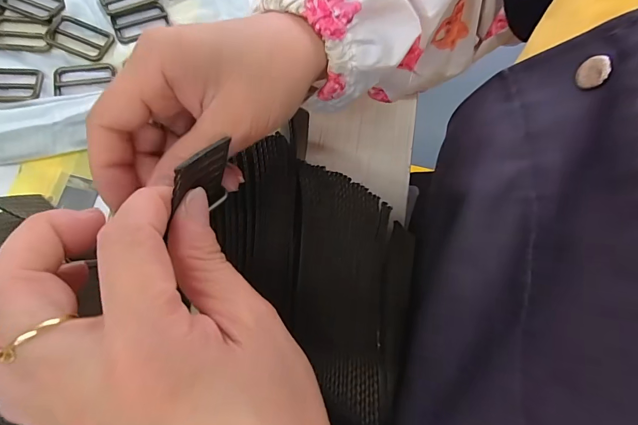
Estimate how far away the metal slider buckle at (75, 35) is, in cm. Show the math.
Edge pixels: (49, 26), (109, 50)
True size ≈ 4.9 cm
Size in the image = √((109 − 49)² + (50 − 26)²) = 65 px
Focal length ≈ 360 px
Distance = focal length × true size / size in the image = 360 × 4.9 / 65 = 27.1 cm
